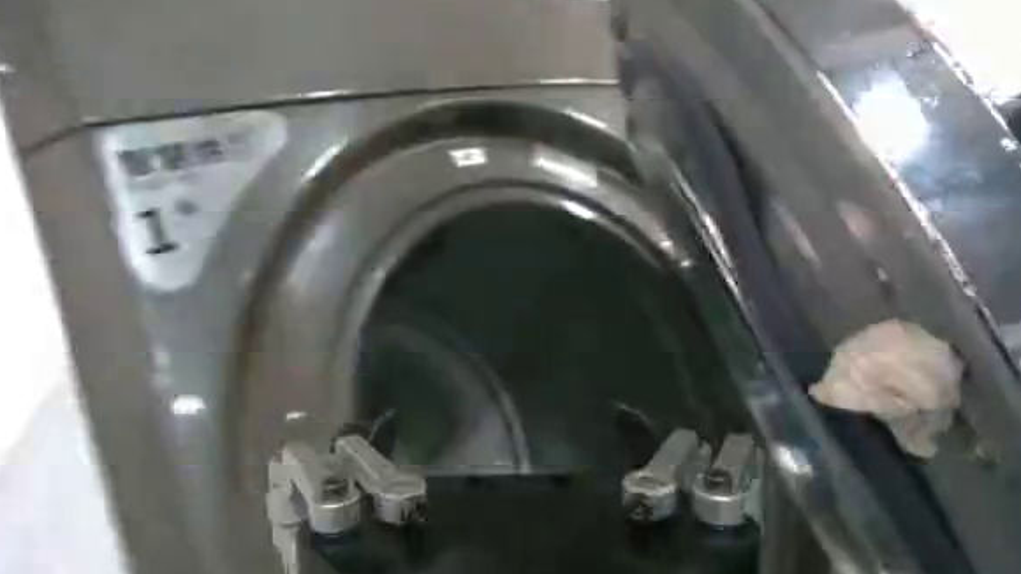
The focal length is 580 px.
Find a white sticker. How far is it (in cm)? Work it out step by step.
Pixel: (185, 162)
Opposite edges: (190, 119), (207, 257)
Apparent size = √((207 - 190)² + (257 - 119)²) = 139 px
Physical size ≈ 9.8 cm
Depth = focal length · physical size / apparent size = 580 · 9.8 / 139 = 40.9 cm
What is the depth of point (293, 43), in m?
0.468
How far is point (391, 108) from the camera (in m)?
0.501
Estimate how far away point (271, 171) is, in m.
0.421
